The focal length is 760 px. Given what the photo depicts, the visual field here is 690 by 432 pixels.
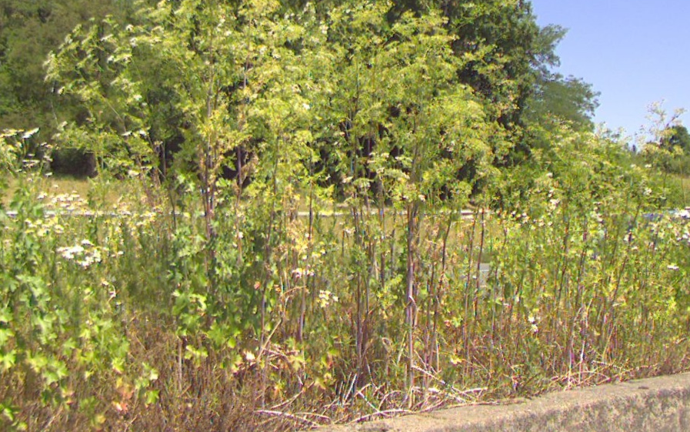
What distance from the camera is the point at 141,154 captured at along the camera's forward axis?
2.79 meters

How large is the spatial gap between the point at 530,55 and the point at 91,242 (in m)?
73.5

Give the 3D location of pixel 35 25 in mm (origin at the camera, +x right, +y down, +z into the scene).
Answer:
(-24991, -14786, 58575)

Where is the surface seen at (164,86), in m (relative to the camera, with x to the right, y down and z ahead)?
(-0.65, -0.45, 2.66)

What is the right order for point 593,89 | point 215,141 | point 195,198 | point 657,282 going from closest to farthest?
point 215,141 → point 195,198 → point 657,282 → point 593,89

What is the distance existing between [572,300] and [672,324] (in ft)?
1.72

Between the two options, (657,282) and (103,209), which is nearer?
(103,209)

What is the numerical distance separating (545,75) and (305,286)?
74.1 meters

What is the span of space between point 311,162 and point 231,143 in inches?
21.0

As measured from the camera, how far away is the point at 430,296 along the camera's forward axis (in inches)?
142

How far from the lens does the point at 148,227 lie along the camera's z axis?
299 centimetres

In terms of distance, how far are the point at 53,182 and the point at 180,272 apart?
3.11ft

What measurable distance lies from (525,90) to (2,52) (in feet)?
161

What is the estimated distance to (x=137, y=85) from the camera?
284 cm

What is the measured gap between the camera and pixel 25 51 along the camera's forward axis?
5749cm

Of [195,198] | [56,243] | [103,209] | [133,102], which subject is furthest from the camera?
[103,209]

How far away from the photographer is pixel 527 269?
3.64 m

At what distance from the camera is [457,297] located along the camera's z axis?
3907 mm

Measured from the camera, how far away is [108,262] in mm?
2959

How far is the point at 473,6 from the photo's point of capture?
9.31 ft

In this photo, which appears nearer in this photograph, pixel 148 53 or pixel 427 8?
pixel 148 53

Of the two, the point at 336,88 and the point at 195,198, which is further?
the point at 336,88

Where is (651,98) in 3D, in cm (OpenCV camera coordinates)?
(142, -53, 370)
